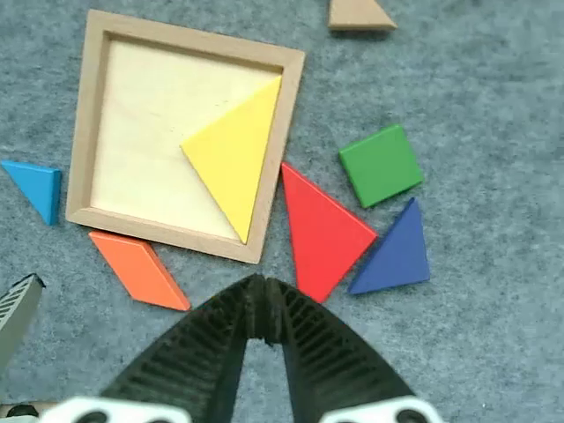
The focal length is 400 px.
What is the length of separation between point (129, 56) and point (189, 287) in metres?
0.139

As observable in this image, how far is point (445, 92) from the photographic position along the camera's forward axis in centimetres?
21.4

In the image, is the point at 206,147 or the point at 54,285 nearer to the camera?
the point at 206,147

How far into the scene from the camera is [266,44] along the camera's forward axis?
0.690 feet

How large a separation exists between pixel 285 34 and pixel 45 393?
28.1 cm

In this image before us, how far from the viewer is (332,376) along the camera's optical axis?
0.086 m

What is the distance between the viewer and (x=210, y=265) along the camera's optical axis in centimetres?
24.3

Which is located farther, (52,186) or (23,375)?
(23,375)

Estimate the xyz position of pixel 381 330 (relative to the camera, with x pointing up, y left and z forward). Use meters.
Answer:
(-0.071, -0.054, 0.240)

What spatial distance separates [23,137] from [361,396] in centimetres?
25.2

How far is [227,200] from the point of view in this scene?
227 mm

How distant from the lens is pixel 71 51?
23.0 cm

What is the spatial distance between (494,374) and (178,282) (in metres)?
0.199

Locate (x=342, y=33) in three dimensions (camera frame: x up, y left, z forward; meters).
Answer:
(0.096, -0.027, 0.214)

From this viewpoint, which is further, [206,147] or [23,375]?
[23,375]

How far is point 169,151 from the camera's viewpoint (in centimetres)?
23.2

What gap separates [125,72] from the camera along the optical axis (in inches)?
8.92

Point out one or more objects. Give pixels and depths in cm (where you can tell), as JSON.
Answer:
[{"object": "tan triangle", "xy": [360, 13]}, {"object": "dark blue triangle", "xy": [397, 251], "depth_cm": 22.1}, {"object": "green square", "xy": [381, 164], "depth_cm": 21.4}]
